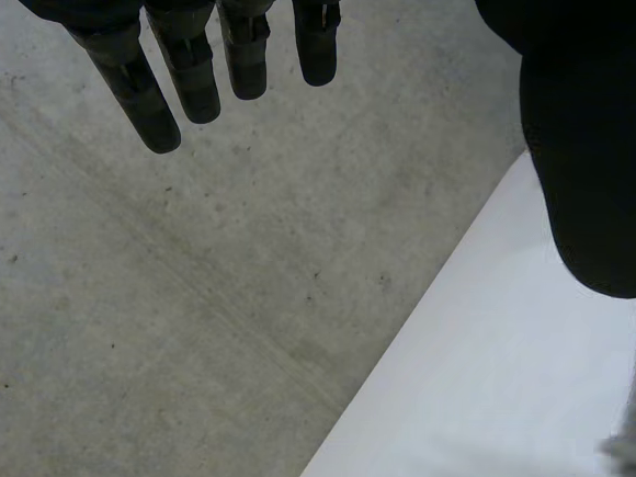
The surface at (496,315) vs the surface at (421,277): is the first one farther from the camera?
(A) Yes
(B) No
(B) No
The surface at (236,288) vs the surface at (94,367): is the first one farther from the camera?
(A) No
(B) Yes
(B) Yes
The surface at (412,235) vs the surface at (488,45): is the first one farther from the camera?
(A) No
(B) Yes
(A) No
